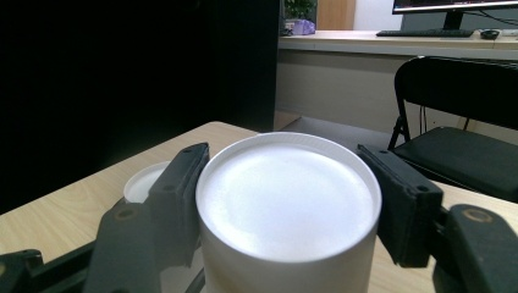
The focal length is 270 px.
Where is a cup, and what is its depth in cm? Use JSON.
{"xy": [288, 193], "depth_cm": 8.2}
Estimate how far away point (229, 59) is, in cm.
133.7
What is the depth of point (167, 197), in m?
0.069
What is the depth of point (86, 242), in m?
0.338
